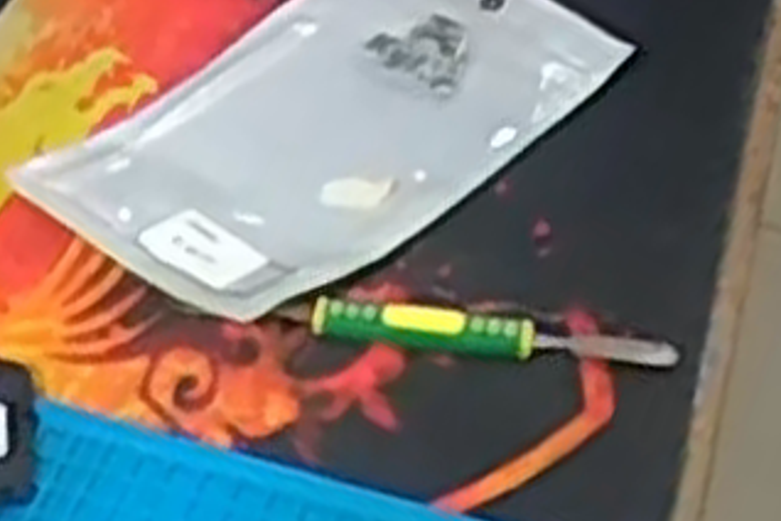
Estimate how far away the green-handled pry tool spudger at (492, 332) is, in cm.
44.6
